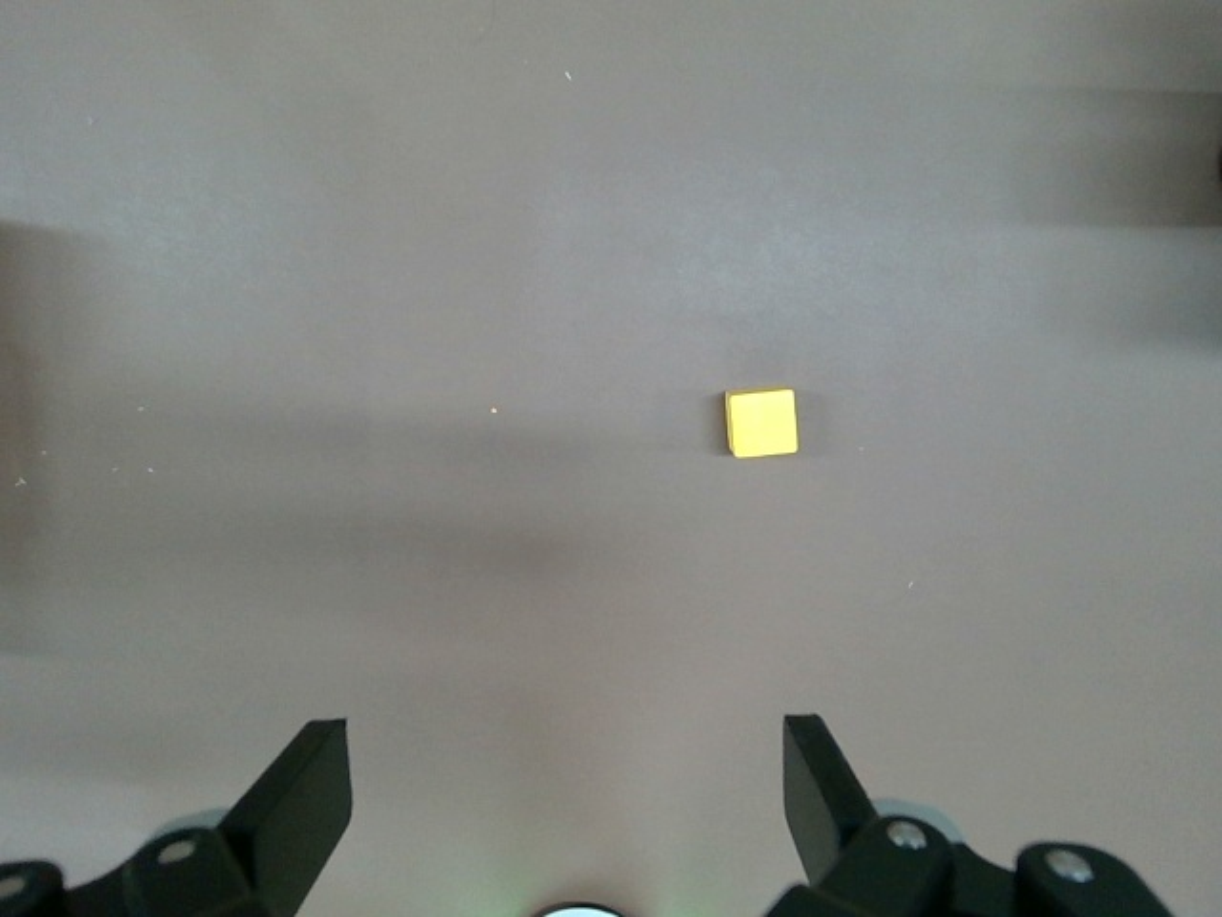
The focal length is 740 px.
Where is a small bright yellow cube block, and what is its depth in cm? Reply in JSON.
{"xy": [760, 415], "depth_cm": 57.0}
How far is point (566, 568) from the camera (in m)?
0.65
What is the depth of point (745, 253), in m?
0.59
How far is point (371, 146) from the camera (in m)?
0.59
